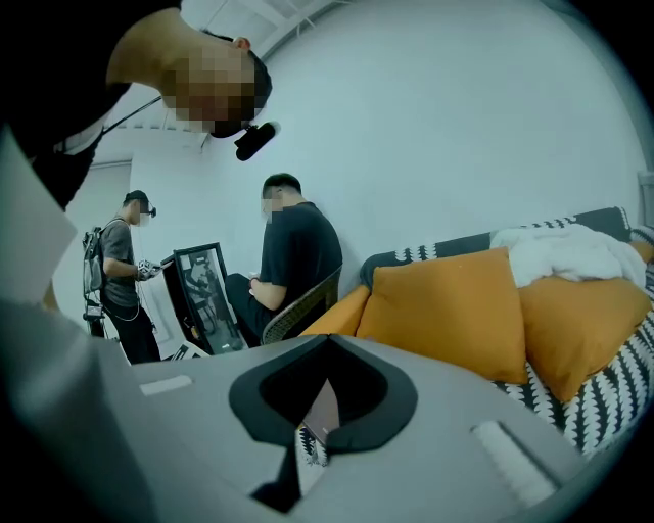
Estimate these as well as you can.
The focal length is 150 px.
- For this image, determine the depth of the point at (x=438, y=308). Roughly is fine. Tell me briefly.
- That's 0.34 m.
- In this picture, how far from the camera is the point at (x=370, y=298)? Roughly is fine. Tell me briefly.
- Roughly 0.54 m from the viewpoint.
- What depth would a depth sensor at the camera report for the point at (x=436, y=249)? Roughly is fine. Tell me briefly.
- It's 0.56 m away.
